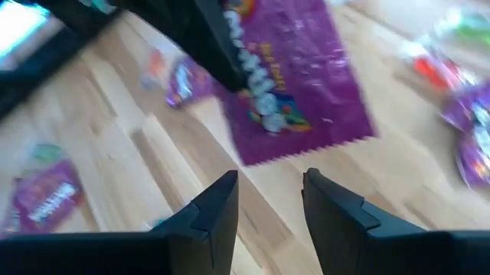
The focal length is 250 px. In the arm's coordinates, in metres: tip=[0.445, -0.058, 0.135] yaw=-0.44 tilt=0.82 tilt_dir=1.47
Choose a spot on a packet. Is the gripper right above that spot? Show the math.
Packet: at (295, 76)
Spot straight below the gripper: (309, 214)
Offset right in the picture ≈ 0.016 m (measured in the arm's xy plane; from this camera angle, the point appears left of the landing spot)
Offset up in the picture ≈ 0.039 m
Picture right, in the arm's axes = (cos(yaw), sin(yaw)) = (cos(-0.44), sin(-0.44)) = (0.905, -0.426)
Picture up, in the arm's axes = (-sin(yaw), cos(yaw)) = (0.426, 0.905)
Move = offset right * picture right + offset up * picture up = 0.016 * (0.905, -0.426) + 0.039 * (0.426, 0.905) = (0.031, 0.028) m
Goal = tip + move = (0.445, -0.058) + (0.031, 0.028) = (0.476, -0.030) m
Distance to move = sqrt(0.031^2 + 0.028^2) = 0.042 m
Lined up (within 0.02 m)? 0.042 >= 0.02, so no
